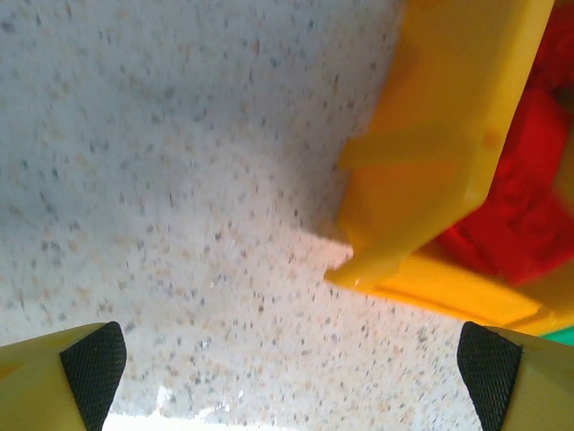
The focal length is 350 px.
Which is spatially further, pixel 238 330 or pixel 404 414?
pixel 404 414

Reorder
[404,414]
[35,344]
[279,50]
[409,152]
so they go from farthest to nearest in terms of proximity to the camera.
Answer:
[404,414] → [279,50] → [409,152] → [35,344]

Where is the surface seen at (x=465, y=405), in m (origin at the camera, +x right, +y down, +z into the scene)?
(0.109, 0.116, 0.211)

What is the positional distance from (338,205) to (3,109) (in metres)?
0.134

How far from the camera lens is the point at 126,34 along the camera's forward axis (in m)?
0.129

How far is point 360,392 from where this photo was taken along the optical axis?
0.592 ft

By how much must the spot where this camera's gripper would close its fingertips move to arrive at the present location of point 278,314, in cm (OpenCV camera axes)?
(-0.5, 1.1, 6.7)

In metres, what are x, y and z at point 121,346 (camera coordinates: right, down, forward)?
(-0.044, 0.035, 0.092)

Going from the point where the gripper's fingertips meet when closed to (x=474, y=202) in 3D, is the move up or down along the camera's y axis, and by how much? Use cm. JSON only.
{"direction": "up", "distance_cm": 3.8}

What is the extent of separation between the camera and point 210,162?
143 mm

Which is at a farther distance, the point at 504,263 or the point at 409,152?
the point at 504,263

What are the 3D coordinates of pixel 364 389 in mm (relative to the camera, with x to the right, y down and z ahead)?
(41, 91, 181)

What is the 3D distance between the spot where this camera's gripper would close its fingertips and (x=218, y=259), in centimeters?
6.4

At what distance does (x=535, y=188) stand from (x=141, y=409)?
0.657 feet

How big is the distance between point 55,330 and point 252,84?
0.401 feet

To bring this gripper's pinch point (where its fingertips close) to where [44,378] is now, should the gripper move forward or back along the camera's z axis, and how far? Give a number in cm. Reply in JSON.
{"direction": "back", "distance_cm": 2.9}

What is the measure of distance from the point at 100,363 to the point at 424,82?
140mm

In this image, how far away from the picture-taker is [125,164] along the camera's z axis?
13.2 cm

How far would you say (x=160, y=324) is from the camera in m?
0.141

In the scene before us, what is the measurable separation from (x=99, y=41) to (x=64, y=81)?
0.019 m

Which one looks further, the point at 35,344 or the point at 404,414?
the point at 404,414

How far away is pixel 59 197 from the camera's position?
0.124m

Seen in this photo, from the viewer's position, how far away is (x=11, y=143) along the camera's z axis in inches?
4.65

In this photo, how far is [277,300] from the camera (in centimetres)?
15.9

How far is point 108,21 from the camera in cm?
12.6

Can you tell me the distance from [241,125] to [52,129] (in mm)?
69

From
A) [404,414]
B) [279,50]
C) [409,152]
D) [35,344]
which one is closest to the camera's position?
[35,344]
